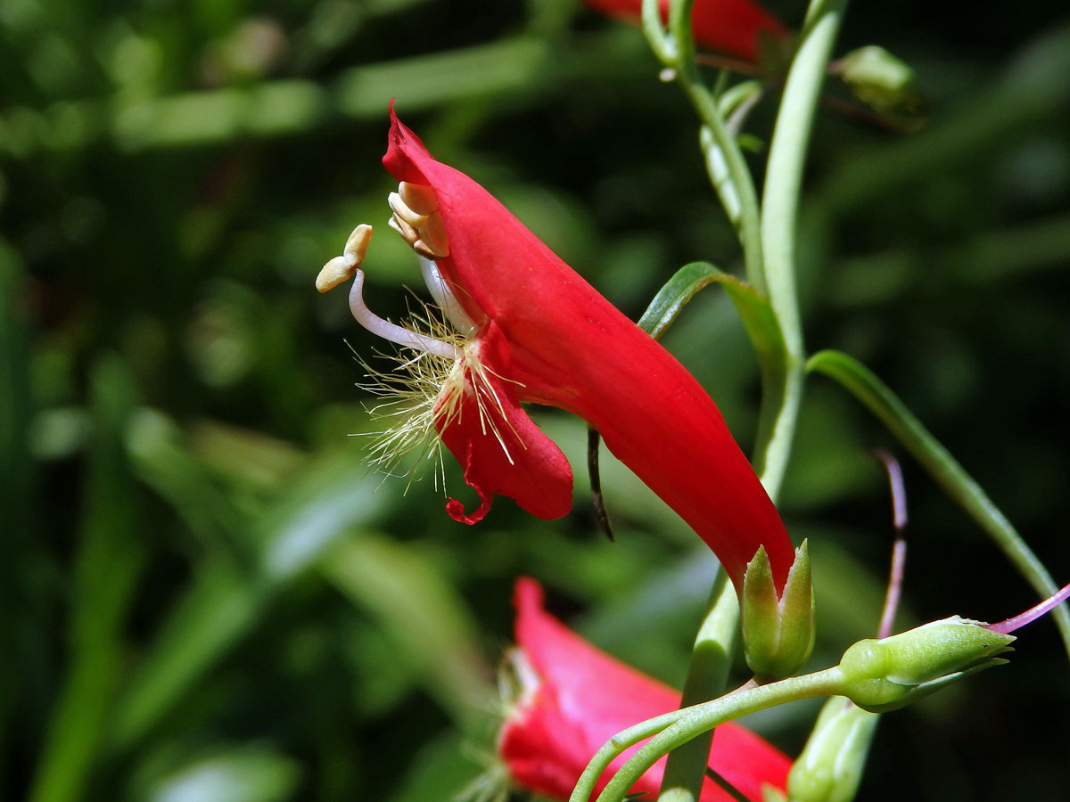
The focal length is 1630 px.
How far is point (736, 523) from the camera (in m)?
0.079
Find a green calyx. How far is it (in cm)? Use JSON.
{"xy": [917, 661], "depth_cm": 7.1}
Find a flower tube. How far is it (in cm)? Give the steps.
Position in the image: (552, 368)
Edge pixels: (385, 162), (783, 582)
Span in pixels = √((783 − 385)² + (582 − 162)²) = 579 px
Actual span ≈ 2.7 cm
Depth = focal length × actual span / span in pixels = 1630 × 2.7 / 579 = 7.6 cm
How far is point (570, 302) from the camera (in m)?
0.076
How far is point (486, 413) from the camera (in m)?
0.077
